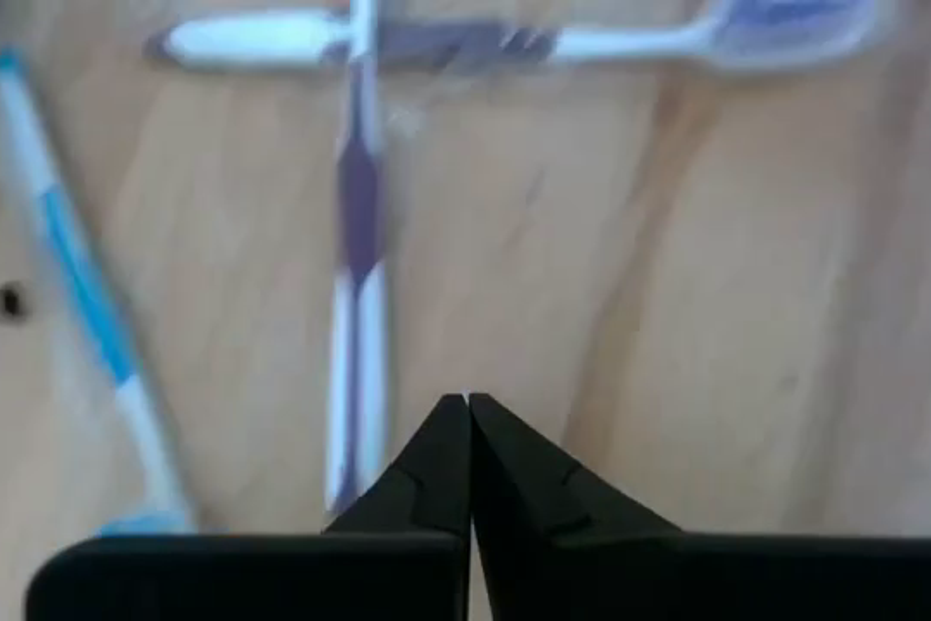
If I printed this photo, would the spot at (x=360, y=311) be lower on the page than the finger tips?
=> No.
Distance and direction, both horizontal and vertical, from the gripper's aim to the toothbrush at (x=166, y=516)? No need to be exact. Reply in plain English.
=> In the wrist camera view, aligning the jaws with the toothbrush at (x=166, y=516) takes a move of 7 centimeters to the left and 4 centimeters down.
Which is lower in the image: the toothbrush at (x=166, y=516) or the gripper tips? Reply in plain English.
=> In the image, the toothbrush at (x=166, y=516) appears lower than the gripper tips.
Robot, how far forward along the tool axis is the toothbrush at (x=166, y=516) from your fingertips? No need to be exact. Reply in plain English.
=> To be level with the toothbrush at (x=166, y=516), the gripper must still advance 2 centimeters.
